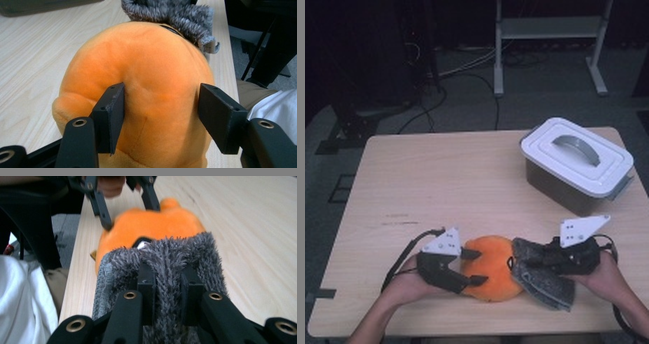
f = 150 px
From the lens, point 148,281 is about seven centimetres away.
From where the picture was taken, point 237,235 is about twenty-seven centimetres away.
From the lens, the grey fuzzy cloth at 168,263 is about eight centimetres away.
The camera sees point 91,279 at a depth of twenty-one centimetres.
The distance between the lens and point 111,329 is five centimetres.
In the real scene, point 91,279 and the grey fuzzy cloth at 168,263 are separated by sixteen centimetres, point to point.
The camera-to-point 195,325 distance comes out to seven centimetres.
